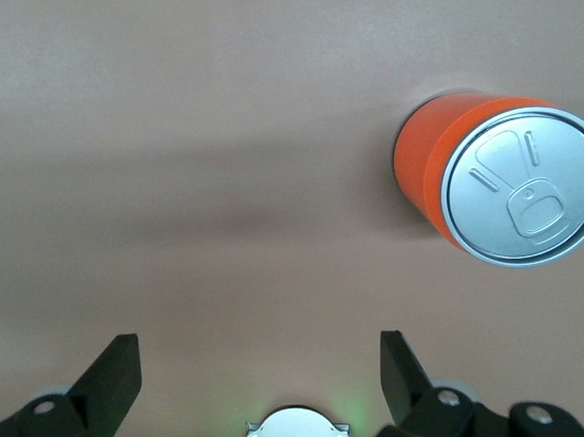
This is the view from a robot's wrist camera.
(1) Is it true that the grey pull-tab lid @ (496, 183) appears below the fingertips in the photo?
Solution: No.
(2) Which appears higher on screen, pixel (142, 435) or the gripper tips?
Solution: The gripper tips.
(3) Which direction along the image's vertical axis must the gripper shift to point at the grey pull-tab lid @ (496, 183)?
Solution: Up.
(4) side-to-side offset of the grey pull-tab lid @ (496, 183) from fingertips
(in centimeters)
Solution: Right: 22.2 centimeters.
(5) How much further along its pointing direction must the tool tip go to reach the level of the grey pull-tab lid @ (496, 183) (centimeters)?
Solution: 24.5 centimeters.
